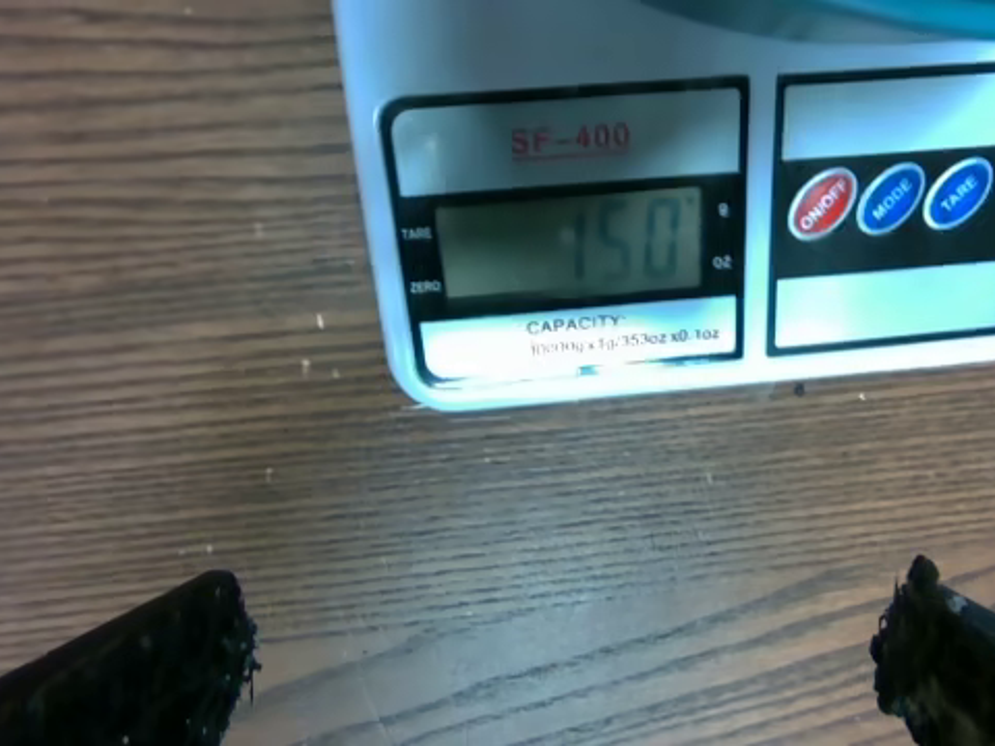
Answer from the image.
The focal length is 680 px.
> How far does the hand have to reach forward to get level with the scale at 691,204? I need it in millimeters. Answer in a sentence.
The axial distance from the jaws to the scale at 691,204 is 63 millimeters.
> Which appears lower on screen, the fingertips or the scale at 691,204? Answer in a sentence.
The fingertips are lower in the image.
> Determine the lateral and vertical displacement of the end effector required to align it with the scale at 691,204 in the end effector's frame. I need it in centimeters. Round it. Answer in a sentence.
To line the gripper up with the scale at 691,204 in its own frame, it should move 2 centimeters right and 4 centimeters up.
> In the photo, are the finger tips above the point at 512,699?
Yes.
